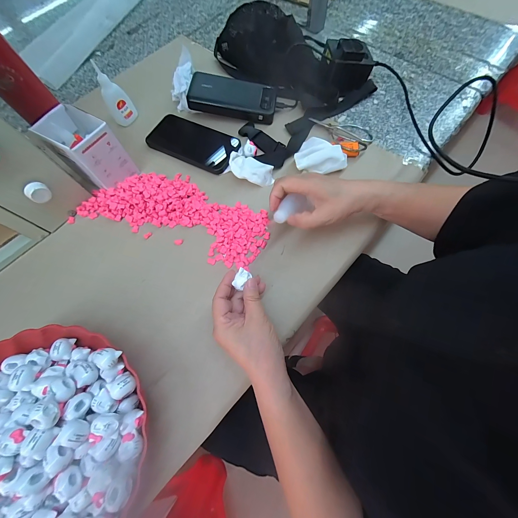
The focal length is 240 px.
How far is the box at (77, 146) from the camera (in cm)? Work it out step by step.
Opposite edges: (49, 111), (124, 179)
True span ≈ 15.5 cm
Span in the image = √((124 − 49)² + (179 − 111)²) = 101 px
Distance = focal length × true span / span in the image = 240 × 15.5 / 101 = 36.8 cm
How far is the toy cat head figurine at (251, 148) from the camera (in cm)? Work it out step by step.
Opposite edges: (247, 139), (247, 157)
True span ≈ 3.0 cm
Span in the image = 157 − 139 = 18 px
Distance = focal length × true span / span in the image = 240 × 3.0 / 18 = 40.0 cm
